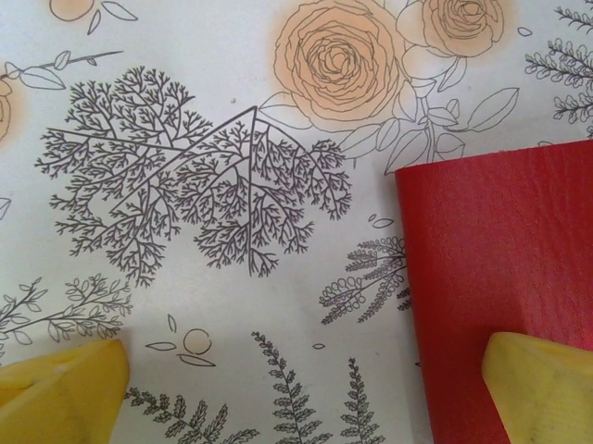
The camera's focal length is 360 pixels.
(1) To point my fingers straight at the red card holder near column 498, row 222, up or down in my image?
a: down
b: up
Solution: b
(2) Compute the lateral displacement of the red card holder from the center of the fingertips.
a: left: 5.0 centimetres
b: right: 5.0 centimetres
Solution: b
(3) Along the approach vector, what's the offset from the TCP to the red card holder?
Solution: 1.5 centimetres.
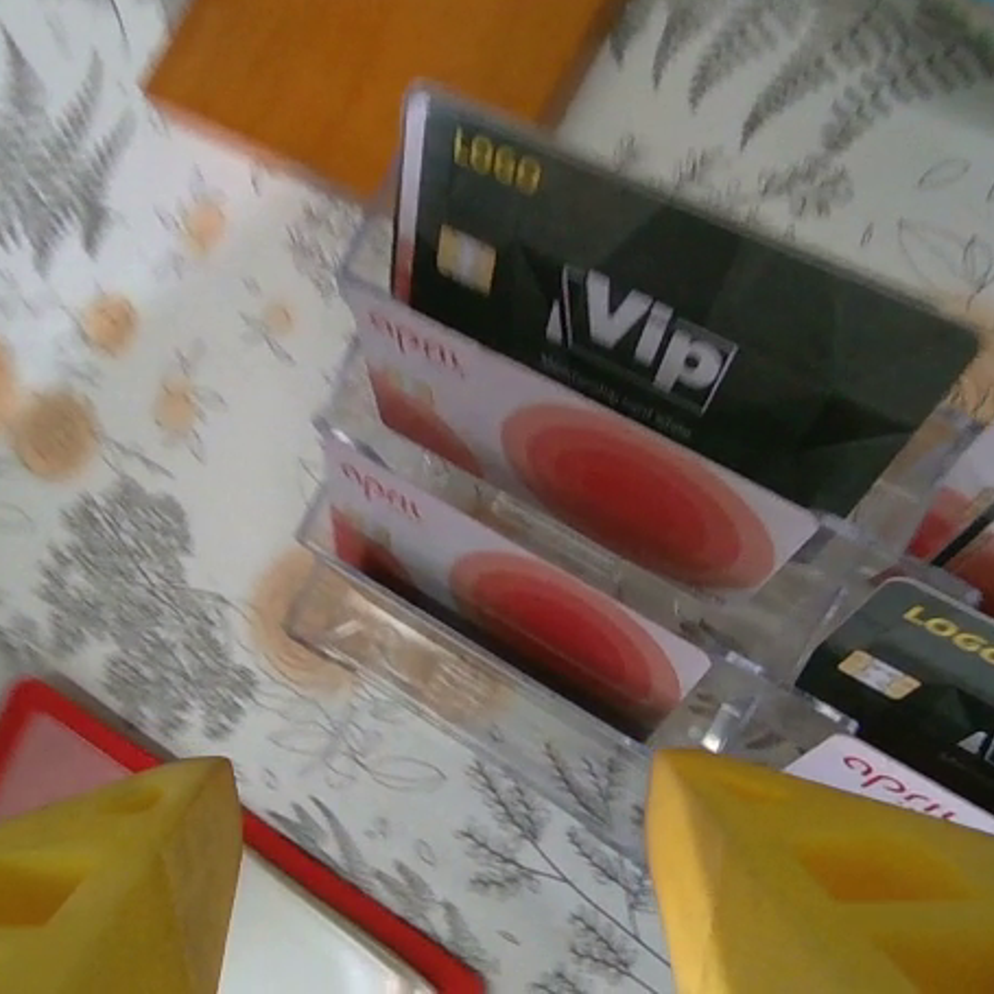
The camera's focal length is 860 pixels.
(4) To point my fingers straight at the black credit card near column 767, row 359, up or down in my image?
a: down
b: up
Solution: b
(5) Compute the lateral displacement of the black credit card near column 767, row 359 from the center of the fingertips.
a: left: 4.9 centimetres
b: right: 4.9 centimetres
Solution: b
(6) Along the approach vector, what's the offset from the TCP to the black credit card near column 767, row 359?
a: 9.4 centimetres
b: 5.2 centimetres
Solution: b
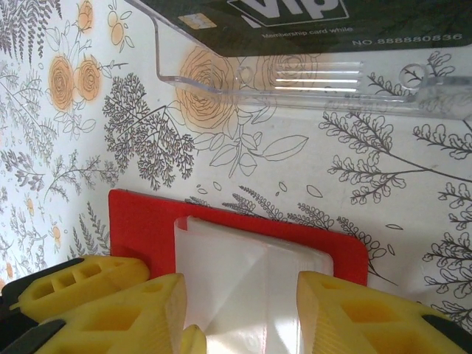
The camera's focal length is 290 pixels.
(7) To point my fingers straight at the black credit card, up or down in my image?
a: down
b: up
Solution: b
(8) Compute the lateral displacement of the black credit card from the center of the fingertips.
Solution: Left: 0.2 centimetres.
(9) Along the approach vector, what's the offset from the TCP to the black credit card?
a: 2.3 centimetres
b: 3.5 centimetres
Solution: b
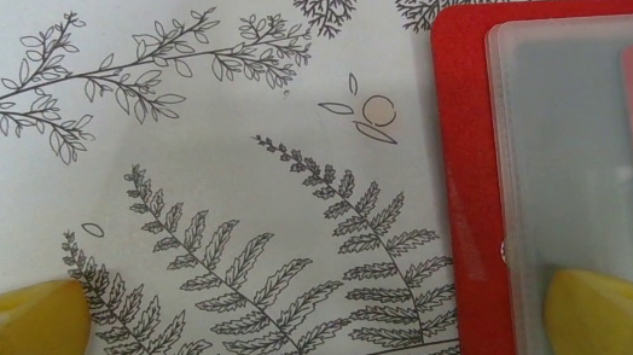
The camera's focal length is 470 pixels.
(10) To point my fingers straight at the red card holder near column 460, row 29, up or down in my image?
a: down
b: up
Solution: b
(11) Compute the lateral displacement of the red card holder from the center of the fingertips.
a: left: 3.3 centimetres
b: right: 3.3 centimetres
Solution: b
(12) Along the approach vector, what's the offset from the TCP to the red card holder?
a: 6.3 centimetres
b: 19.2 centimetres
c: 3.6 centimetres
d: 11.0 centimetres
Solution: c
